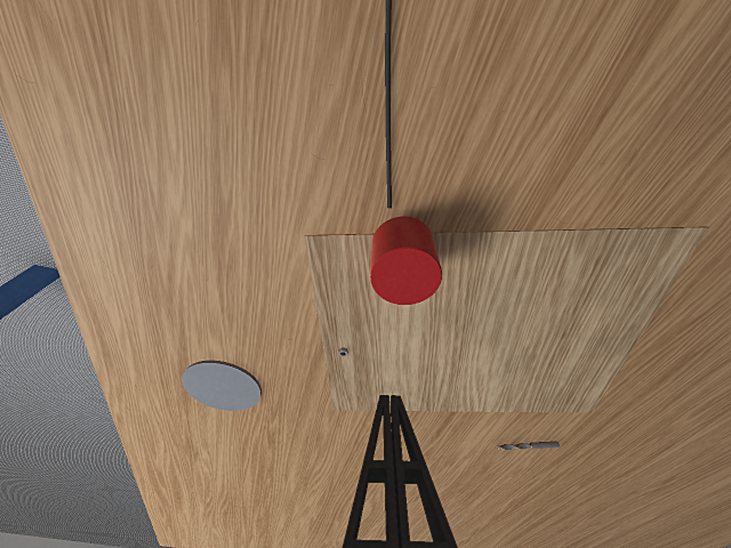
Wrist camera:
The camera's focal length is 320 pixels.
Q1. Which is nearer in depth, the cylinder at 404,262 or the point at 559,545?
A) the cylinder at 404,262 B) the point at 559,545
A1. A) the cylinder at 404,262

Q2. Say the depth of the point at 713,2.
A) 25.6 inches B) 7.3 inches C) 13.7 inches
A2. B) 7.3 inches

Q3. The coaster at 222,385 vs the point at 287,103: is the first one nearer the camera?
A) Yes B) No
A3. B) No

Q4. How far away does the point at 462,359 sit from the point where this was shot?
A) 20.7 inches B) 14.3 inches
A4. B) 14.3 inches

